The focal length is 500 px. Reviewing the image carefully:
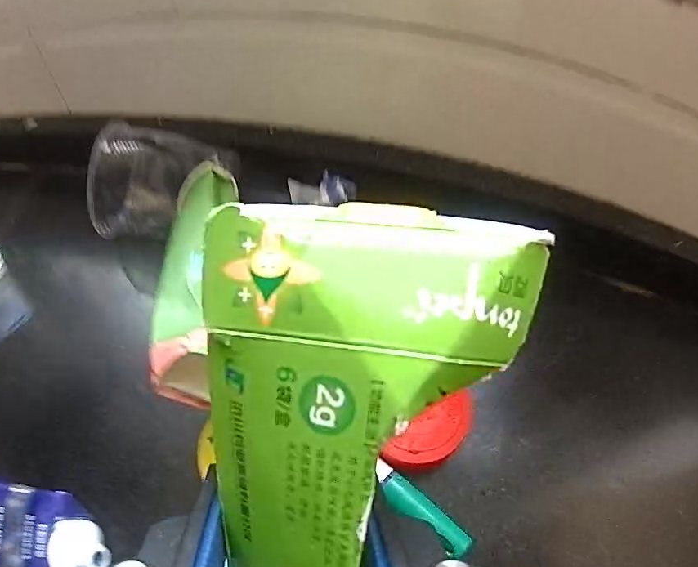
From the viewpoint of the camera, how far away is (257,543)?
0.089m

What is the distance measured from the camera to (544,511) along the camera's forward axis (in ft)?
0.643

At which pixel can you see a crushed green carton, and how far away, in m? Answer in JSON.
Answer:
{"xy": [331, 412], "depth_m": 0.078}

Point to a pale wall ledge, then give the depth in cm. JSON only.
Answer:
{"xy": [290, 28], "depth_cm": 21.5}

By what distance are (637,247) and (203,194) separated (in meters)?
0.223

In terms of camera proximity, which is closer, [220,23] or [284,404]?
[284,404]

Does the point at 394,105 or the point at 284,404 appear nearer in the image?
the point at 284,404

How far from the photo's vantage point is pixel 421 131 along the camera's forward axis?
0.814 feet

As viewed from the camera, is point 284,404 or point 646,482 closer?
point 284,404

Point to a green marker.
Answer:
(421,510)

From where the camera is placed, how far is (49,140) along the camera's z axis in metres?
0.298

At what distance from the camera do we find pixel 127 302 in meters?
0.254

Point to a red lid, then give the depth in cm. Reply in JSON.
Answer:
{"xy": [433, 436], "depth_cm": 20.1}

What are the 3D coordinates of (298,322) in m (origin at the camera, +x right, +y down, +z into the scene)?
(-0.008, 0.006, 0.076)

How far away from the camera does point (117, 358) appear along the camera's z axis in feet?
0.772

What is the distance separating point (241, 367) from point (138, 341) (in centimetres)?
18.3

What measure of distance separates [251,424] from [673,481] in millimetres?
228

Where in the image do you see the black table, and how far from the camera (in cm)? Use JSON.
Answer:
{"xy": [658, 461], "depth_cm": 20.6}

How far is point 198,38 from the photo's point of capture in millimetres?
229

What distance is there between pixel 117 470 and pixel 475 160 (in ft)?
0.767

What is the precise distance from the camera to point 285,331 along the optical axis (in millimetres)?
77

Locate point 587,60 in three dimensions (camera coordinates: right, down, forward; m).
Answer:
(0.103, -0.098, 0.185)
